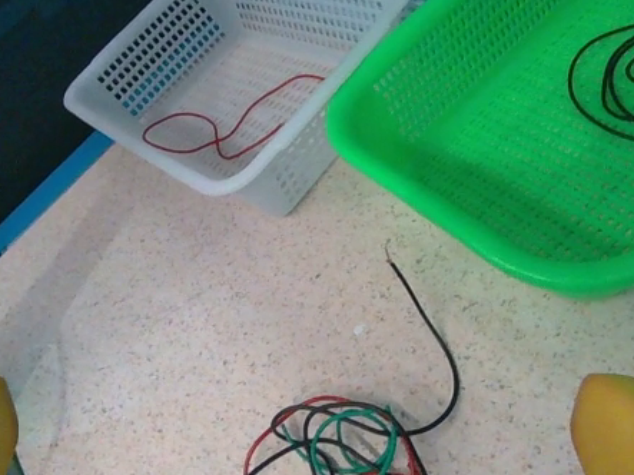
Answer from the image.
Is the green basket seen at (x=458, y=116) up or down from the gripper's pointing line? down
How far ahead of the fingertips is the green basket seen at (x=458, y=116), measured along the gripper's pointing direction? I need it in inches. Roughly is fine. 16 in
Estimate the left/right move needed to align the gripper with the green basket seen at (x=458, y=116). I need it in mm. right 150 mm
